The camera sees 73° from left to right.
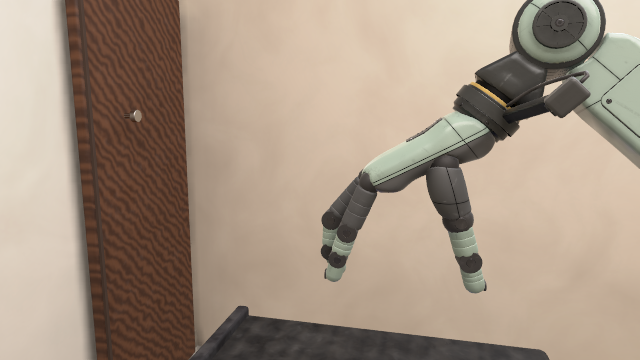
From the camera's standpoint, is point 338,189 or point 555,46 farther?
point 338,189

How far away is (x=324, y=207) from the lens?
6.629 feet

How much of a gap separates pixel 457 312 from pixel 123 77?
169.7 cm

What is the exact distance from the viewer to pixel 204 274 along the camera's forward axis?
2223mm

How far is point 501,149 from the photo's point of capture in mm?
1807

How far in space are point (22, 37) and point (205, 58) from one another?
2.837 feet

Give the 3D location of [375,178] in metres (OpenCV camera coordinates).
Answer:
(0.052, -0.001, 0.405)

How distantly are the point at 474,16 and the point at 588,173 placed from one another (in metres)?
0.78

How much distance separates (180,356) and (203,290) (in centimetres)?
33.0

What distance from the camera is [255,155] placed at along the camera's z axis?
80.87 inches

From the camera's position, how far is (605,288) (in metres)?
1.81

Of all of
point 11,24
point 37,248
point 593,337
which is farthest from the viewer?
point 593,337

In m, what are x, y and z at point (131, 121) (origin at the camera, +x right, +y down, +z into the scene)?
(-0.707, -0.220, 1.627)

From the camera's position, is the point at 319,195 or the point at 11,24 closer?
the point at 11,24

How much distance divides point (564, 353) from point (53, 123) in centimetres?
218.1

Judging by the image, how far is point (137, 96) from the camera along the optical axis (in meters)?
1.66

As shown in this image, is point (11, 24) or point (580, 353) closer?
point (11, 24)

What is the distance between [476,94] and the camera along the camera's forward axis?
0.39 metres

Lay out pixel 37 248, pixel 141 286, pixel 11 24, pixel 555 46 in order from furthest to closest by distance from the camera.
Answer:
pixel 141 286 → pixel 37 248 → pixel 11 24 → pixel 555 46

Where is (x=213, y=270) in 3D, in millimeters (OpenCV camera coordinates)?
(-542, 461, 2207)

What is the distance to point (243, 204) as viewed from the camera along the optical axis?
2110 millimetres

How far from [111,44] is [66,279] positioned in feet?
2.66

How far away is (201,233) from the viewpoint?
2187 millimetres
